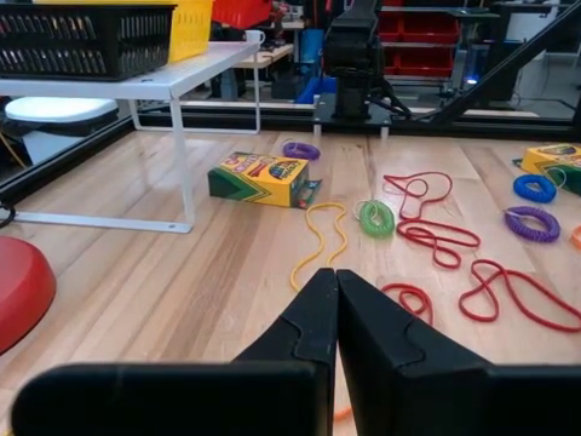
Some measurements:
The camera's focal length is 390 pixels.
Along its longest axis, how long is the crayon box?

11.1 cm

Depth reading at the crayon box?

41.6 cm

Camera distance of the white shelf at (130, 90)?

30.8 cm

